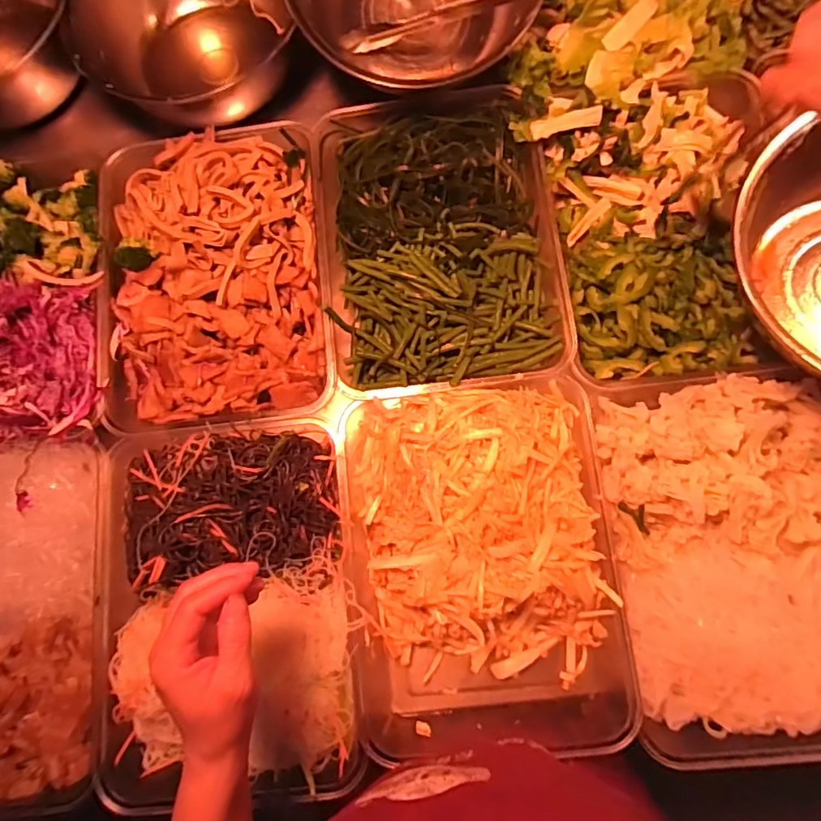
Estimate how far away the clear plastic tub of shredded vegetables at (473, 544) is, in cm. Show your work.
Edges: (556, 377), (556, 755)
Real size: about 37.8 cm
Size in pixels = 755 - 377 = 378 px
Focal length: about 500 px
Distance = focal length * real size / size in pixels = 500 * 37.8 / 378 = 50.0 cm
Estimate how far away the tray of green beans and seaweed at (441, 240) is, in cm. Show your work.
Edges: (445, 92), (445, 383)
Real size: about 33.2 cm
Size in pixels = 383 - 92 = 291 px
Distance = focal length * real size / size in pixels = 500 * 33.2 / 291 = 57.0 cm
